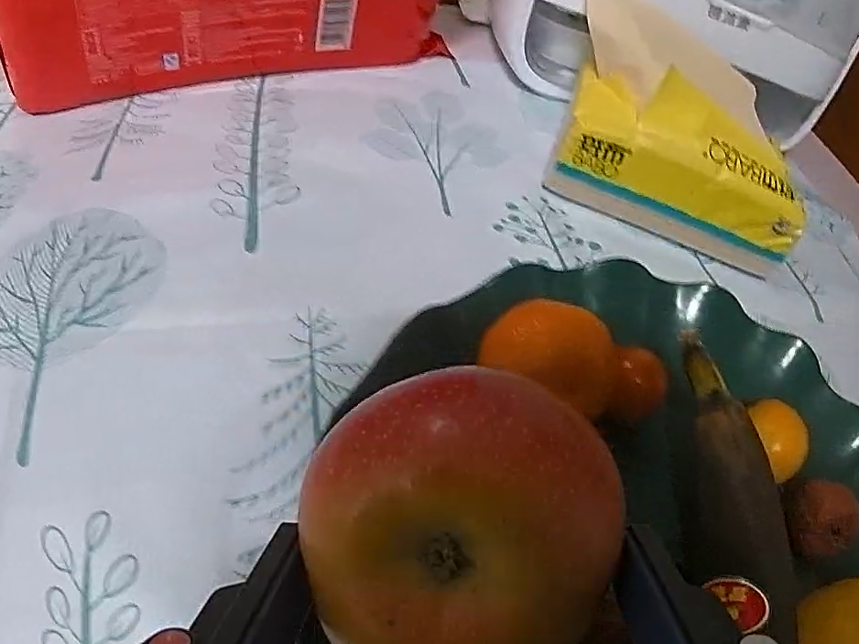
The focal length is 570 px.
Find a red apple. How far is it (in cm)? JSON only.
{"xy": [462, 504], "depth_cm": 9.1}
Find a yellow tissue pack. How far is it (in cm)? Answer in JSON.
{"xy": [667, 148], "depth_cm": 23.7}
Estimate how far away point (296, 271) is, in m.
0.216
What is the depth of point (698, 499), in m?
0.163
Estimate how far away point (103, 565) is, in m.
0.142
